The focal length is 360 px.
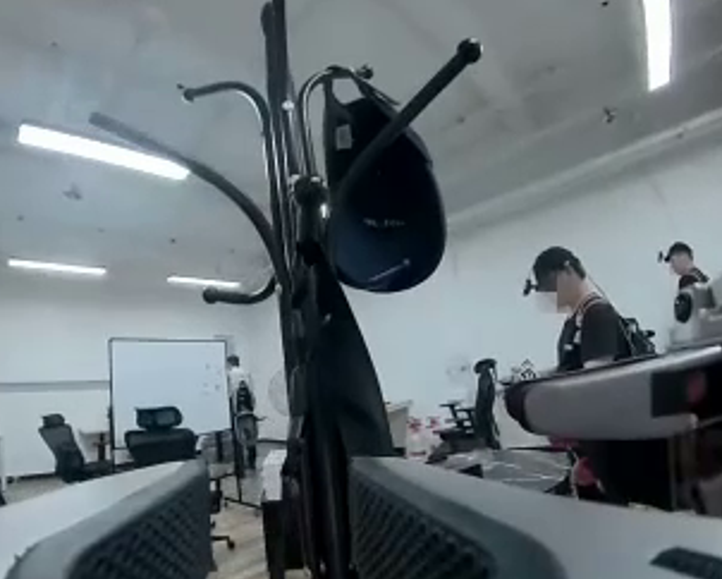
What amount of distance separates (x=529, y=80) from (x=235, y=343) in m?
5.493

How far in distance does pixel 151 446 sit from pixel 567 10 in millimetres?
4722

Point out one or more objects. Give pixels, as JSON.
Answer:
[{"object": "pole", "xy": [316, 465]}]

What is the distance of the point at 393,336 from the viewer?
4941 mm

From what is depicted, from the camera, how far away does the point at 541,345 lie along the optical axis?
3899 mm

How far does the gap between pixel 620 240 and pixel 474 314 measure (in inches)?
71.45

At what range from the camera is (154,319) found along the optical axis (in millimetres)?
5060

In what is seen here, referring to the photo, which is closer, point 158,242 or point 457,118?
point 457,118

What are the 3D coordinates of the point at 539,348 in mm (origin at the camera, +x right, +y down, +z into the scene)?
(1979, 637, 3906)

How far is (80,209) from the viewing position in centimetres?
339.8

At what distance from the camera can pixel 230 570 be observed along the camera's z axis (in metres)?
1.917

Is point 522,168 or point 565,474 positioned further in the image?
point 522,168

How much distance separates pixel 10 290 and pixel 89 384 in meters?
1.800

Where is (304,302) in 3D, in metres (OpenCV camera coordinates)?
(-0.030, 0.007, 0.191)

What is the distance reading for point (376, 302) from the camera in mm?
5166

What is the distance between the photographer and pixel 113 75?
211.1cm

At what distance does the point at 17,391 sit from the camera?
11.328 ft

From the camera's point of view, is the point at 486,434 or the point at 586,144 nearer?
the point at 486,434
